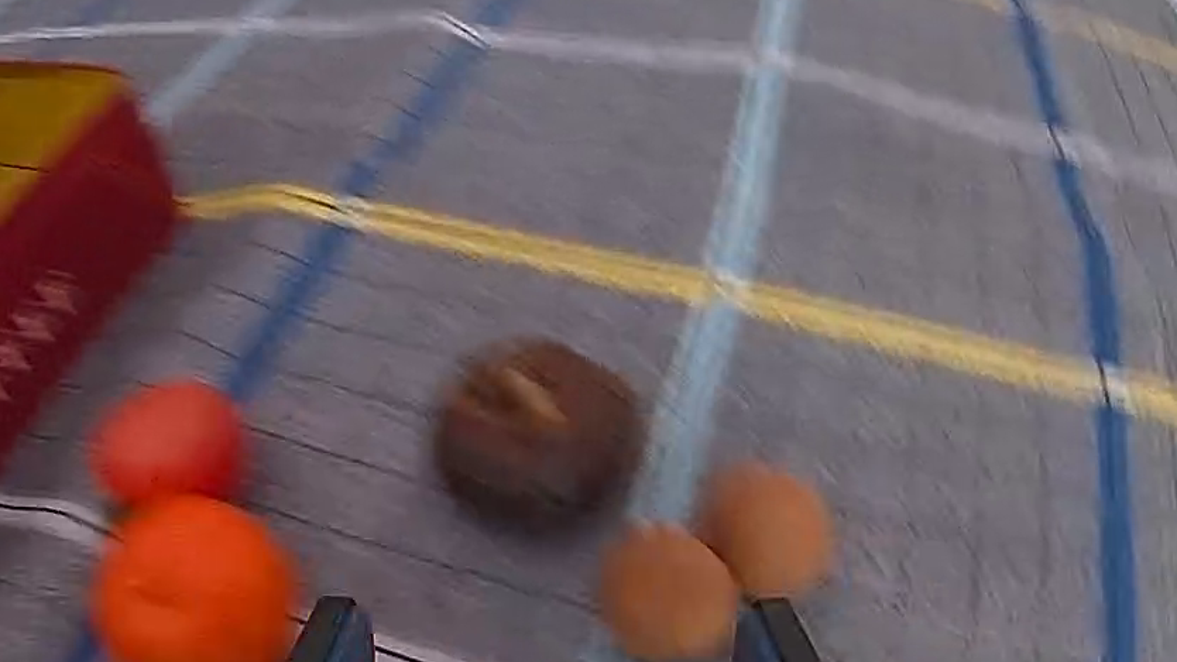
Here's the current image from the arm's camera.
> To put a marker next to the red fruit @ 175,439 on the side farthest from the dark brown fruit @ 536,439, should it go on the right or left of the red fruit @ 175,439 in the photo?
left
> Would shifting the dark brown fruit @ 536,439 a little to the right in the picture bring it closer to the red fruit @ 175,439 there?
no
